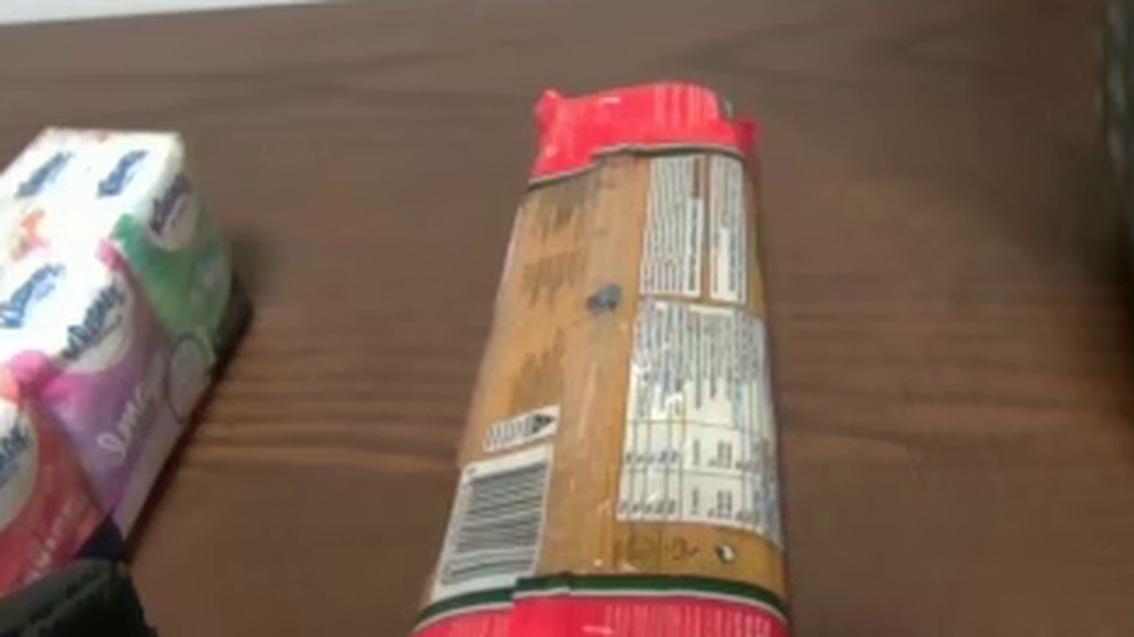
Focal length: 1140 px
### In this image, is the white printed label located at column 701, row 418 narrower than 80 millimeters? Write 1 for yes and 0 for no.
1

